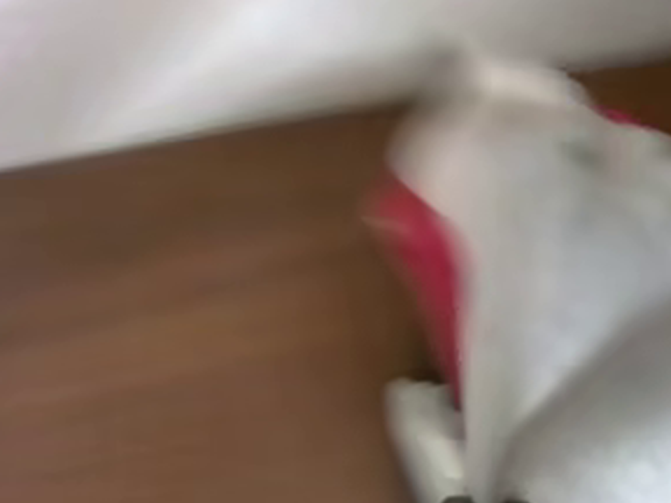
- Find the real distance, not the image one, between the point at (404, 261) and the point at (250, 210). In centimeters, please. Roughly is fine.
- 10 cm
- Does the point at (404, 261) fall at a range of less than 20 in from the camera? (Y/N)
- Y
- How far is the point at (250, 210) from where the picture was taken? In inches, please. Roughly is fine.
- 18 in
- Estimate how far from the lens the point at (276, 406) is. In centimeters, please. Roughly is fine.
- 40 cm
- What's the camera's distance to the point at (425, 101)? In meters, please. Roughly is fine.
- 0.47 m
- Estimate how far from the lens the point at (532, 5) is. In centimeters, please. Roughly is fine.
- 42 cm
